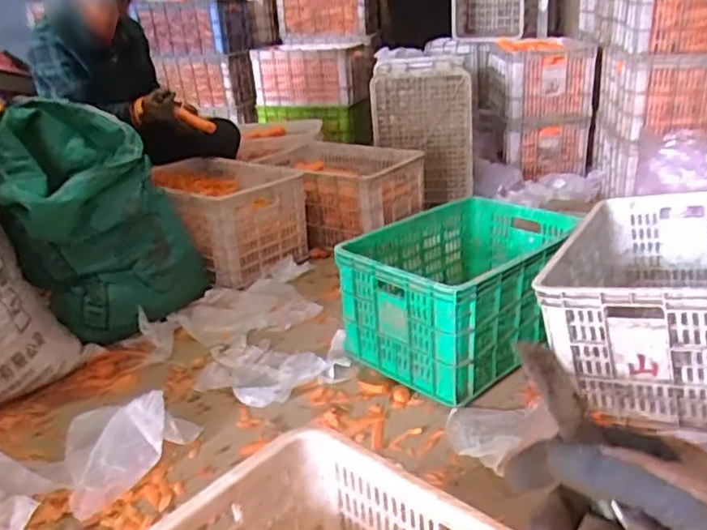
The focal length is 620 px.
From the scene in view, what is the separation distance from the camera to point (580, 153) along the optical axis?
238.5cm

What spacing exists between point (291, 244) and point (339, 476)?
1202 mm

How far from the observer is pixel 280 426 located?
1.177 m

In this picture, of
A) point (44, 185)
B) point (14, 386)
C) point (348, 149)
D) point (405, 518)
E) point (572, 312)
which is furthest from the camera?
point (348, 149)

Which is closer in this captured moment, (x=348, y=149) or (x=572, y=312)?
(x=572, y=312)

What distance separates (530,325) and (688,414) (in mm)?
348

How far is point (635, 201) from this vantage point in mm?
1382

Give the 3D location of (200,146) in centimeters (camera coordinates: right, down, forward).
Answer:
(-49.9, -38.9, 206.2)

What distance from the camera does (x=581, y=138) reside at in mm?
2344

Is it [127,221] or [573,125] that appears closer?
[127,221]

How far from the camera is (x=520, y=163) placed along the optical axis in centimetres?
242.0

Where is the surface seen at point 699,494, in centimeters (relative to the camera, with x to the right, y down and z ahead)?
(15.5, 10.3, 26.7)

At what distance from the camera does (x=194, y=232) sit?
1693mm

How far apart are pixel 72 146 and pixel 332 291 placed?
2.377 ft

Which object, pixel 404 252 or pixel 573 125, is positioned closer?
pixel 404 252

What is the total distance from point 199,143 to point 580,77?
1390 millimetres

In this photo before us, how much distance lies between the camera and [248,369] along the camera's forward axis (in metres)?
1.358

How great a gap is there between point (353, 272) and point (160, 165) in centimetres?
102.0

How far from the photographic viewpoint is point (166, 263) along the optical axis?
151.9 centimetres

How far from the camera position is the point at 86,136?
1.557 metres

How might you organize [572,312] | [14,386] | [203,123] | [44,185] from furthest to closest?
[203,123] > [44,185] > [14,386] > [572,312]

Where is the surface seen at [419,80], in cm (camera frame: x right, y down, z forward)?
(22.3, -62.0, 206.6)

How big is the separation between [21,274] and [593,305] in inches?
45.73
